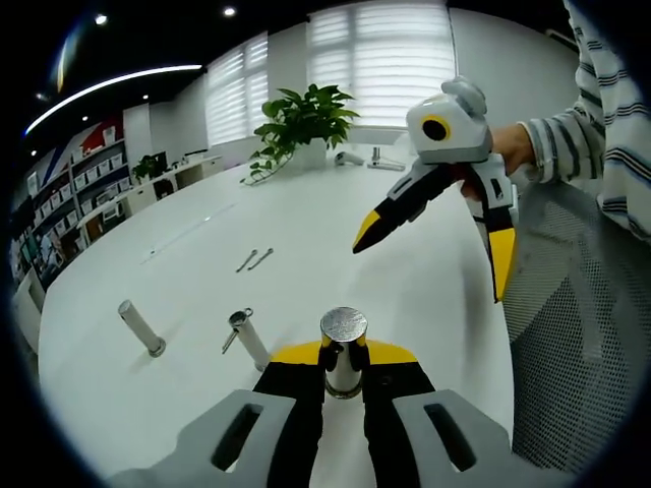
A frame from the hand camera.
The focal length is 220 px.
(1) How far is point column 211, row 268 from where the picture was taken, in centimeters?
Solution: around 27.6 cm
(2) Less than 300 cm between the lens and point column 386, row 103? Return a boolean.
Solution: true
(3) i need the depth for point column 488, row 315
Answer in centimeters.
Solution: around 18.4 cm
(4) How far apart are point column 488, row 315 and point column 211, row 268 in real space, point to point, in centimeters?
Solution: around 36.3 cm
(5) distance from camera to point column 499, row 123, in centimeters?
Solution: around 144.7 cm
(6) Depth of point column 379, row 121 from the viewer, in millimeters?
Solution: around 2047 mm
